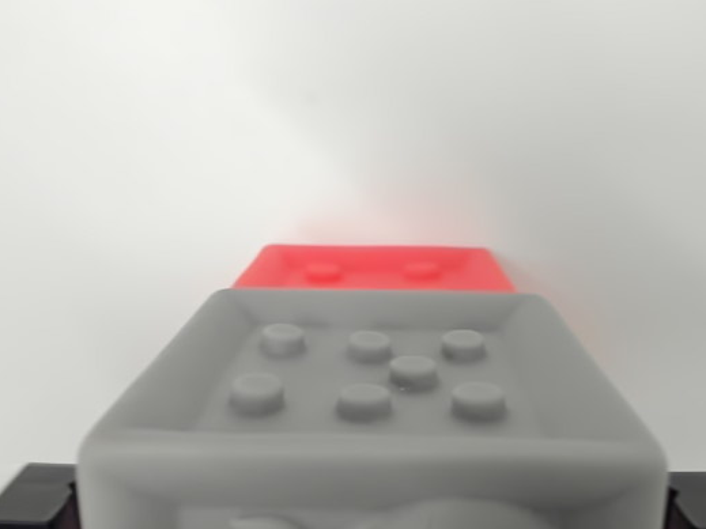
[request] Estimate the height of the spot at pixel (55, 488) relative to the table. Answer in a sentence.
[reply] Its height is 0.078 meters.
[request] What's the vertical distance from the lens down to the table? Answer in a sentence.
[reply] It's 0.163 meters up.
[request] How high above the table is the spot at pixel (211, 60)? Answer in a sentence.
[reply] It's 0.000 meters up.
